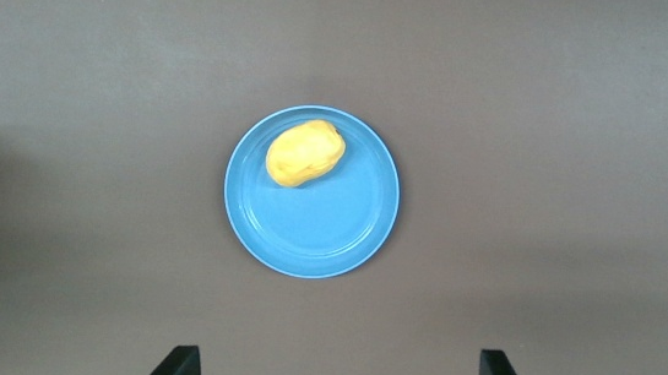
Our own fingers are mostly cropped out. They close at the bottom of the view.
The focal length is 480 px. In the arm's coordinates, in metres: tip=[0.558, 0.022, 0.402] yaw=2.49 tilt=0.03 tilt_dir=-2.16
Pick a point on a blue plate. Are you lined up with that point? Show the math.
Blue plate: pixel (337, 231)
Spot straight below the gripper: (363, 206)
Gap right in the image ≈ -0.031 m
Gap up in the image ≈ -0.029 m
Image right, in the arm's axes = (cos(yaw), sin(yaw)) = (cos(2.49), sin(2.49)) = (-0.795, 0.606)
Image up, in the arm's axes = (-sin(yaw), cos(yaw)) = (-0.606, -0.795)
Move = gap right * image right + gap up * image up = -0.031 * (-0.795, 0.606) + (-0.029) * (-0.606, -0.795) = (0.042, 0.004) m
Goal = tip + move = (0.558, 0.022) + (0.042, 0.004) = (0.600, 0.026) m
Length of the move = sqrt(0.042^2 + 0.004^2) = 0.042 m
Lined up (within 0.02 m)? 0.042 >= 0.02, so no
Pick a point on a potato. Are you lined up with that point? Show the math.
Potato: pixel (304, 153)
Spot straight below the gripper: (363, 206)
Gap right in the image ≈ -0.063 m
Gap up in the image ≈ 0.064 m
Image right, in the arm's axes = (cos(yaw), sin(yaw)) = (cos(2.49), sin(2.49)) = (-0.795, 0.606)
Image up, in the arm's axes = (-sin(yaw), cos(yaw)) = (-0.606, -0.795)
Move = gap right * image right + gap up * image up = -0.063 * (-0.795, 0.606) + 0.064 * (-0.606, -0.795) = (0.011, -0.089) m
Goal = tip + move = (0.558, 0.022) + (0.011, -0.089) = (0.569, -0.067) m
Length of the move = sqrt(0.011^2 + (-0.089)^2) = 0.090 m
Lined up (within 0.02 m)? 0.090 >= 0.02, so no
